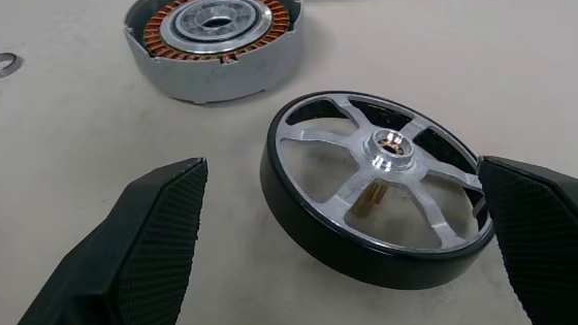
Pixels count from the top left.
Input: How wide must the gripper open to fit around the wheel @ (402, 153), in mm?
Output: approximately 77 millimetres
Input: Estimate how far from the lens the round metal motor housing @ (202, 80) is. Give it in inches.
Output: approximately 7.6 inches
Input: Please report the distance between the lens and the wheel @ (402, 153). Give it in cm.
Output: approximately 14.8 centimetres
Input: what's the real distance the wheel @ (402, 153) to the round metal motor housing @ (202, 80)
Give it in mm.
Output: approximately 98 millimetres
